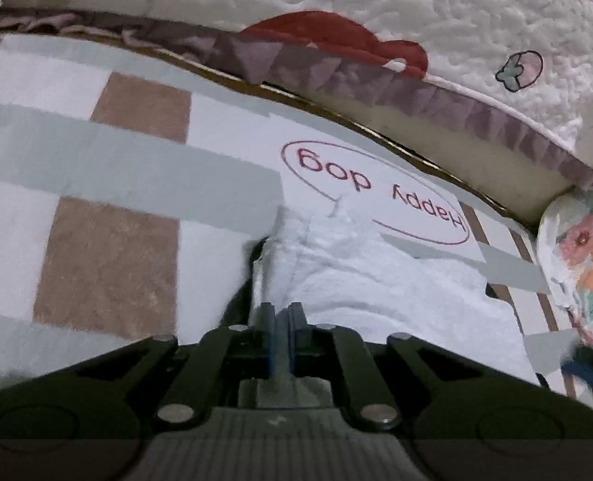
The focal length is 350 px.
camera range to point x=422, y=14: 10.5 inches.
Distance (point x=259, y=155, point x=110, y=29): 7.3 inches.
point x=356, y=129 observed depth: 14.8 inches.
depth to point x=110, y=29: 9.2 inches.
range point x=422, y=14 to point x=410, y=241: 8.7 inches.
